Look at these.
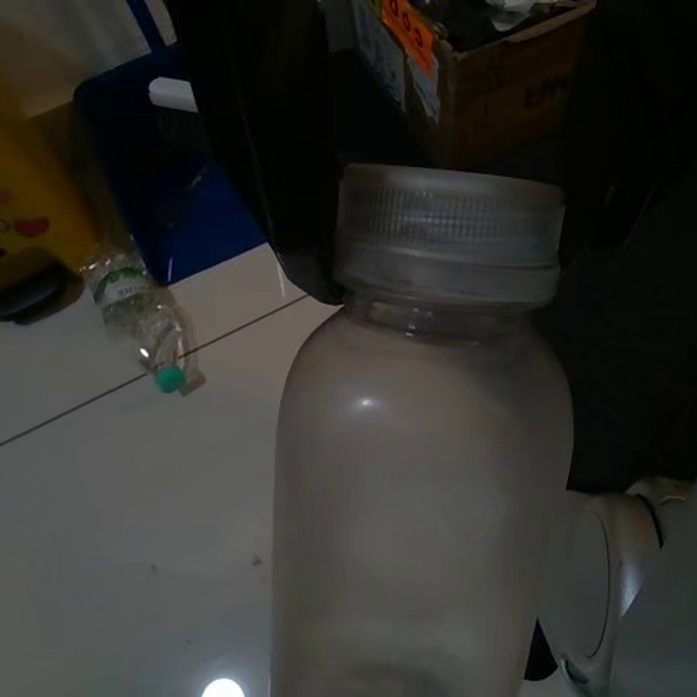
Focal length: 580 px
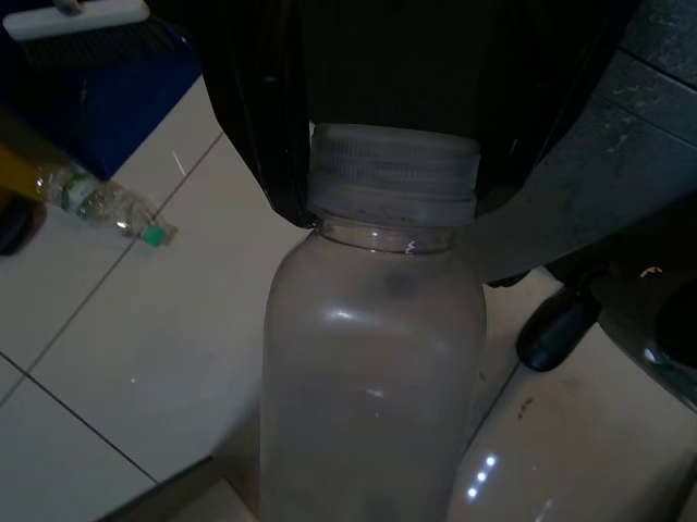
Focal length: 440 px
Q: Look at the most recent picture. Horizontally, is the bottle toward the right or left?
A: left
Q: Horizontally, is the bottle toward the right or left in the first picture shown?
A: left
